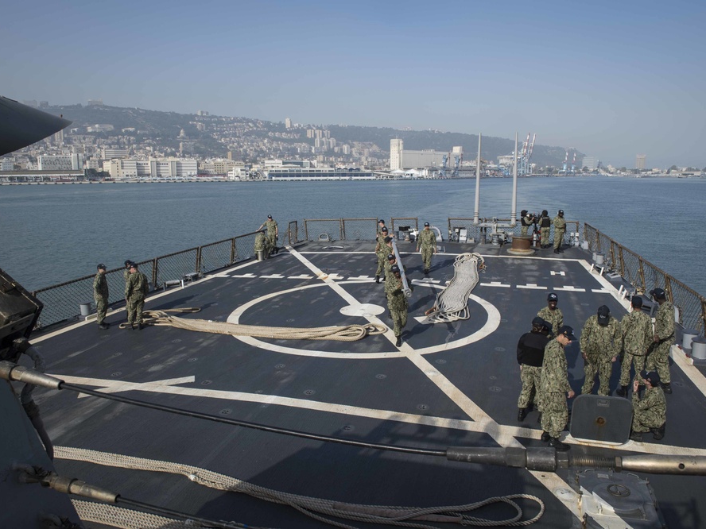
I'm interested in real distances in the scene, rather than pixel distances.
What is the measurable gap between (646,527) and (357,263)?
17.1m

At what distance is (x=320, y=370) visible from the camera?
33.3ft

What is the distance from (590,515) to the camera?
4406 mm

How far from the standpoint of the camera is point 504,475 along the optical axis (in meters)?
6.63

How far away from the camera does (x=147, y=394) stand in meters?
9.09

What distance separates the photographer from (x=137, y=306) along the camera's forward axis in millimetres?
12612

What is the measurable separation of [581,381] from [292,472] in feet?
19.5

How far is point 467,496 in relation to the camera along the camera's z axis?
620 cm

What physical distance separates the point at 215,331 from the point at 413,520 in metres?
7.95

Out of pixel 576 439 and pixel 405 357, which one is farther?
pixel 405 357

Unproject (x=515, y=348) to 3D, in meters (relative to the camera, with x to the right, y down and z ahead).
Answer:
(3.61, 1.87, 11.28)

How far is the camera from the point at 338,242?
26618 mm

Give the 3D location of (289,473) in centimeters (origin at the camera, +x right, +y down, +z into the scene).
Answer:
(-83, 276, 666)

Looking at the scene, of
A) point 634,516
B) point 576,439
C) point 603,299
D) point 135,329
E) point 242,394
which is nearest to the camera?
point 634,516

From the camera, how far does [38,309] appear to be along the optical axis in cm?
405

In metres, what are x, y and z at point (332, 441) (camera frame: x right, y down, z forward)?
(-0.14, 1.19, 3.39)

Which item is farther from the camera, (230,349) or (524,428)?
(230,349)

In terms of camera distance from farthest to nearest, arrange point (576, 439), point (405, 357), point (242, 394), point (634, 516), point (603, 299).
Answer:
point (603, 299) → point (405, 357) → point (242, 394) → point (576, 439) → point (634, 516)

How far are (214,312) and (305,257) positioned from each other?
858 cm

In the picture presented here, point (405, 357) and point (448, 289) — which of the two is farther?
point (448, 289)

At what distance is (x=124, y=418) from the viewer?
817 cm

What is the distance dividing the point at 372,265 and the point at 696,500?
1510 centimetres

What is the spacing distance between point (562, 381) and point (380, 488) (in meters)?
2.91
